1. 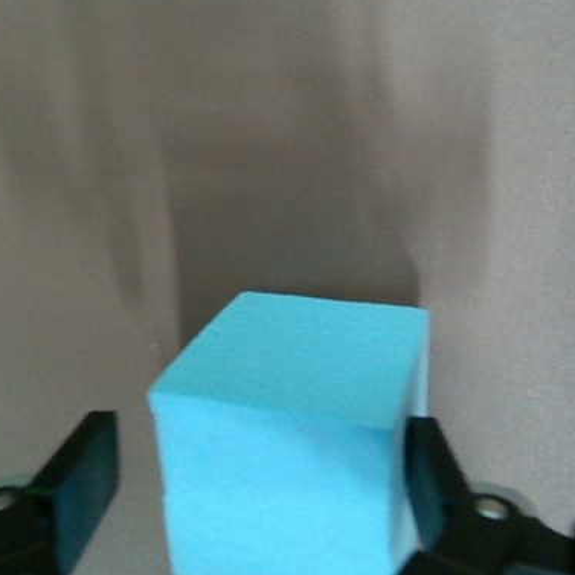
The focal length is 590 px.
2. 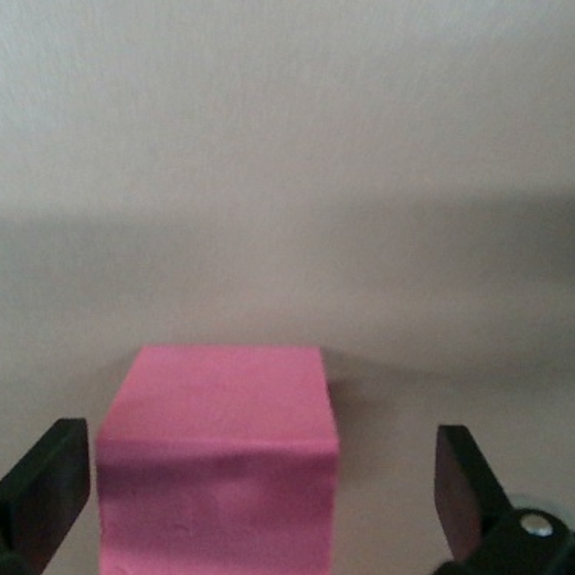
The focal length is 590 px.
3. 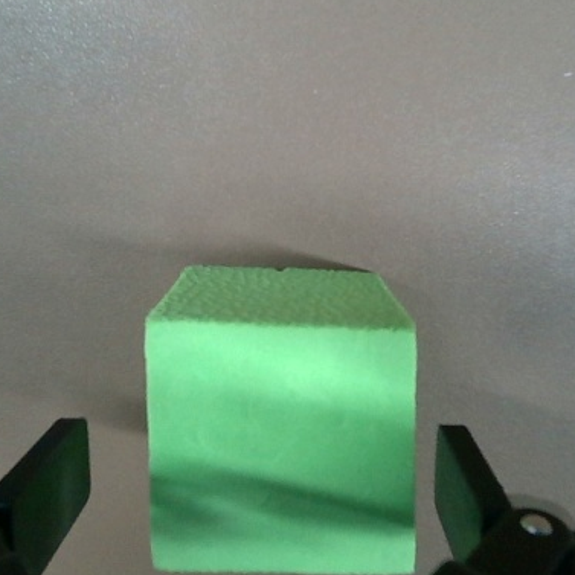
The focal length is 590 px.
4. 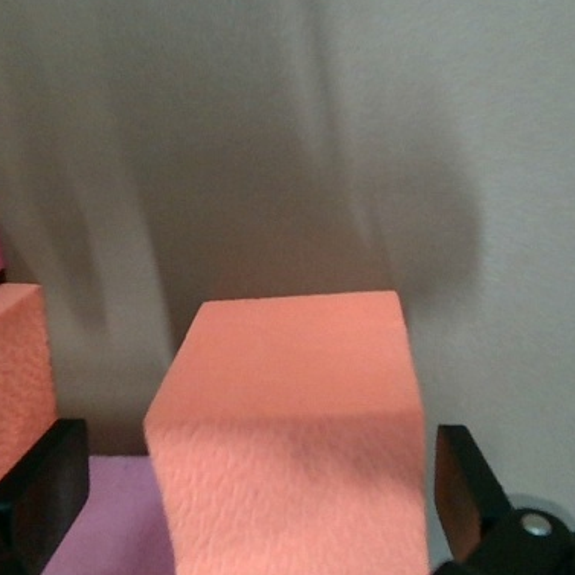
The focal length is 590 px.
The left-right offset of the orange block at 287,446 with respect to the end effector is 0.8 cm right.
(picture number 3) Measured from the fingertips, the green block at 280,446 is 3.6 cm away.
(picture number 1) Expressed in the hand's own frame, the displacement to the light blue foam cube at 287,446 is 0.7 cm right, 1.7 cm up and 3.1 cm back.
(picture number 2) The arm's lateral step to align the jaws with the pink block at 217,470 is 0.9 cm left.
